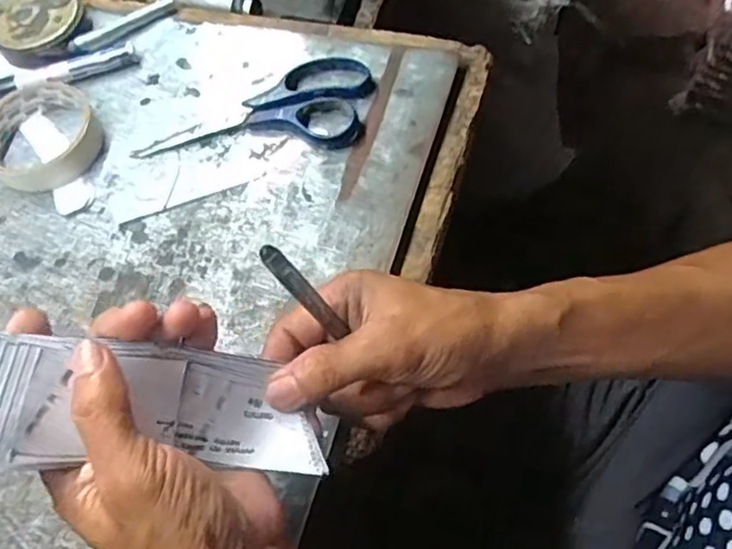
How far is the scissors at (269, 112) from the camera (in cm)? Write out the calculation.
Opposite edges: (136, 151), (355, 141)
Actual size across the view: about 16.1 cm
Apparent size = sqrt((355 - 136)^2 + (151 - 141)^2) = 219 px
Focal length: about 660 px
Depth = focal length * actual size / apparent size = 660 * 16.1 / 219 = 48.5 cm
